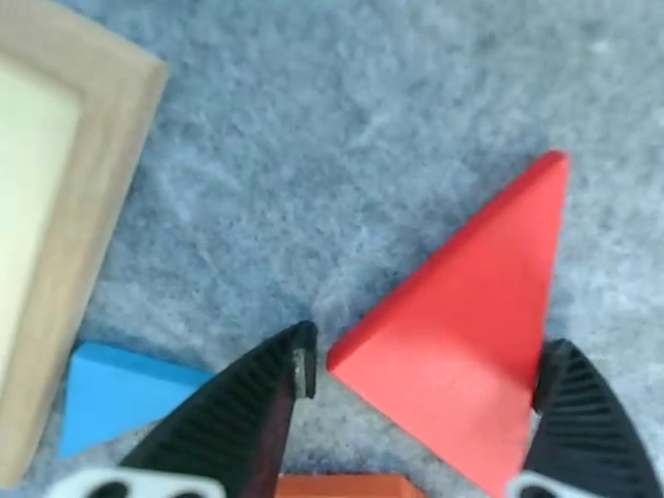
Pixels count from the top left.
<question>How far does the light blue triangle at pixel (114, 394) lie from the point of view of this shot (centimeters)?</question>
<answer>Maybe 11.1 cm.</answer>
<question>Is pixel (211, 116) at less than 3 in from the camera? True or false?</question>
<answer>False</answer>
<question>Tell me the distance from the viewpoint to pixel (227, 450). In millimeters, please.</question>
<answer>Pixel (227, 450) sits about 81 mm away.</answer>
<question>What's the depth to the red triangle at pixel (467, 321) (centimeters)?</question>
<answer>Maybe 9.8 cm.</answer>
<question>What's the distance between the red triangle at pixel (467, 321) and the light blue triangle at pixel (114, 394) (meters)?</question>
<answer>Around 0.083 m.</answer>
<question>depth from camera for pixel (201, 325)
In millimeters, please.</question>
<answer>Depth: 112 mm.</answer>
